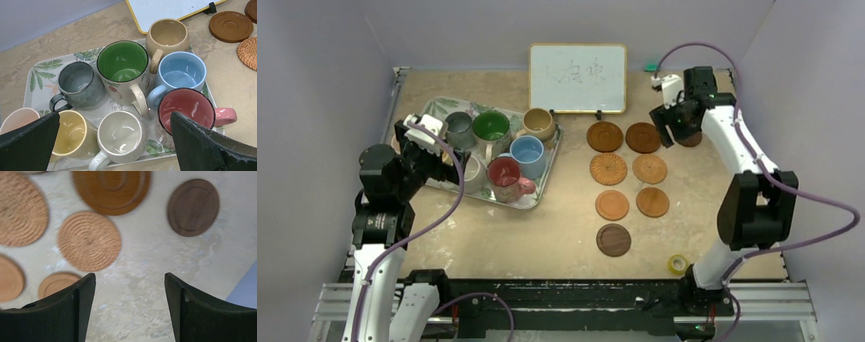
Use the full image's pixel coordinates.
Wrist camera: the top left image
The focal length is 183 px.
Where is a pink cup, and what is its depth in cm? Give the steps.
Location: (17, 119)
Edge pixels: (1, 126), (36, 110)
Size in the image = sqrt((36 - 1)^2 + (126 - 110)^2) = 38 px
Physical size: about 7.6 cm
Depth = focal length * physical size / size in the image = 183 * 7.6 / 38 = 36.6 cm
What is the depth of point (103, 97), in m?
0.44
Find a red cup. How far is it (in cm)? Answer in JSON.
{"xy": [187, 109], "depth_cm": 33.3}
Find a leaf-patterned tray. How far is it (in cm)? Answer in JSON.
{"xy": [38, 77], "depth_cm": 50.8}
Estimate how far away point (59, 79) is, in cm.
38.3
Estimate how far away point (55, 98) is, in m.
0.37
